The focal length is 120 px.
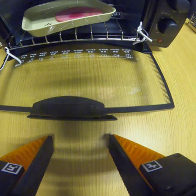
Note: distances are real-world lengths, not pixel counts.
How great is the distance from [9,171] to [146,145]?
173mm

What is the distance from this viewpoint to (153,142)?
164 millimetres

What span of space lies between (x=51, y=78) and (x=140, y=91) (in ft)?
0.480

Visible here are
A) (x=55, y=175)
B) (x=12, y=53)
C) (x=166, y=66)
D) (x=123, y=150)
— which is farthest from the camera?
(x=166, y=66)

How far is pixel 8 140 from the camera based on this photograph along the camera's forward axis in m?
0.152

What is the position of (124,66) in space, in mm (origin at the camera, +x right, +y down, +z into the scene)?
(47, -61, 201)

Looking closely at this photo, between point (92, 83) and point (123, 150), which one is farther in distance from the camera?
point (92, 83)

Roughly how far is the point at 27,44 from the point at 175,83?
291 millimetres

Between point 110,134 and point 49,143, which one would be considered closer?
point 49,143

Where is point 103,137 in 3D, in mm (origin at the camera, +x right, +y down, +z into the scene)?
(9, 64, 164)

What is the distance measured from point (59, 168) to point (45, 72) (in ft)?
0.596

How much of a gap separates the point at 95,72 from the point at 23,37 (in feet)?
0.520

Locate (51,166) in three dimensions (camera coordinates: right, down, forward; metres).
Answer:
(-0.062, 0.118, 0.143)

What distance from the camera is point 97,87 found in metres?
0.184

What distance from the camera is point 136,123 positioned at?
174 millimetres

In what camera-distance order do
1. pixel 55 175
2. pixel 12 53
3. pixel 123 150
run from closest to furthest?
pixel 123 150
pixel 55 175
pixel 12 53

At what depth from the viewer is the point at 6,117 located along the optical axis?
6.51 inches

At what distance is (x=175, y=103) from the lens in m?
0.189

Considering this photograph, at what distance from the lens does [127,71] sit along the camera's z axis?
198 mm

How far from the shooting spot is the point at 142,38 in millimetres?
177

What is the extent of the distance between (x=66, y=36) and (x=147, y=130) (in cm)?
21.6

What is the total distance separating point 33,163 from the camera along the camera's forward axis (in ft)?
0.263
